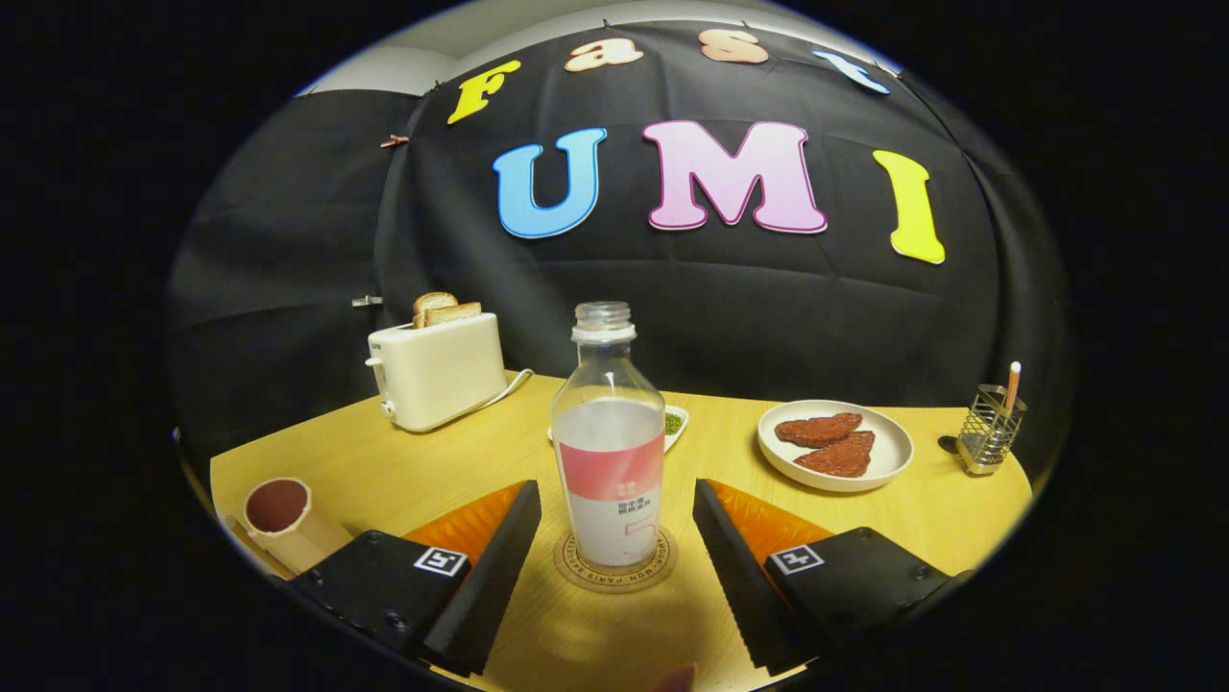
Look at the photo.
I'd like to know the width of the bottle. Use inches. 2.0 inches.
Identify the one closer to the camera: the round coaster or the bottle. The bottle.
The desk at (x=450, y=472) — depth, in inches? 12.0 inches.
